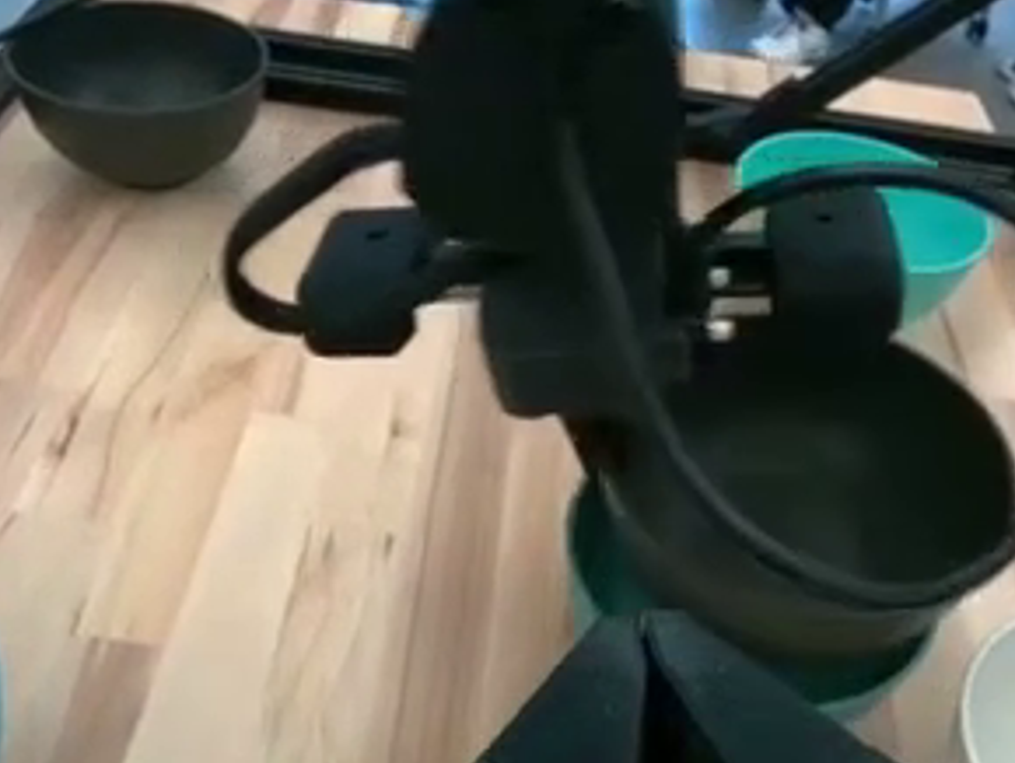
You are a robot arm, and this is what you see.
(1) The dark bowl located at <141, 71> doesn't move. Which way, right or left, does the black bowl located at <855, 456> need to travel in the image to reach it?
Solution: left
(2) If the gripper fingers can only open to 30 centimetres, is the dark bowl located at <141, 71> too wide to fit between them?
Solution: nope
(3) Looking from the black bowl located at <855, 456> in the image, is the dark bowl located at <141, 71> up or down?
Solution: up
(4) Is the dark bowl located at <141, 71> at a smaller or larger distance from the camera than the black bowl located at <855, 456>? Say closer or farther.
Solution: farther
